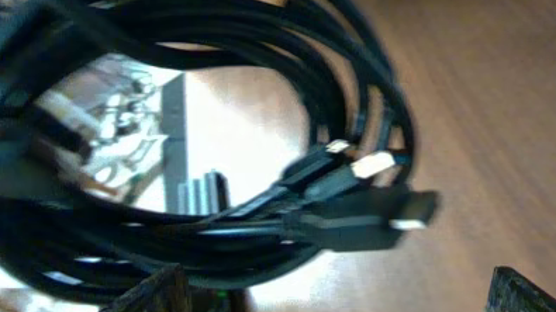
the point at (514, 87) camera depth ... 49.8 centimetres
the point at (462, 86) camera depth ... 54.0 centimetres
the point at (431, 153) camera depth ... 51.6 centimetres
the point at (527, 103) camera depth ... 47.9 centimetres
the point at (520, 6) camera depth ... 55.2 centimetres
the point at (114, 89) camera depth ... 285.5 centimetres
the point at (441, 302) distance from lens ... 42.6 centimetres
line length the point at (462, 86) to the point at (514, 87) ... 6.3 centimetres
